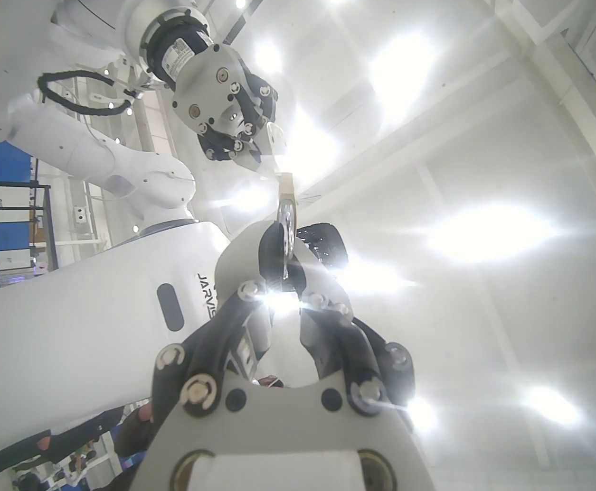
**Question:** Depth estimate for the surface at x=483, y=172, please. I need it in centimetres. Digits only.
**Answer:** 429.7

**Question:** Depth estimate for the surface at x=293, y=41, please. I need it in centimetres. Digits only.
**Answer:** 559.7

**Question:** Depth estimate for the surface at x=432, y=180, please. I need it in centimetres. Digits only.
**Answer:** 474.0

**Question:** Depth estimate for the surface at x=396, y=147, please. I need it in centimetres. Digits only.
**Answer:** 509.5

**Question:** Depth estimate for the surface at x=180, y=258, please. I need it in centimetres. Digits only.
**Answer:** 34.5

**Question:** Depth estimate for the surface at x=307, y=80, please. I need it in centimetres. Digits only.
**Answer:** 570.7

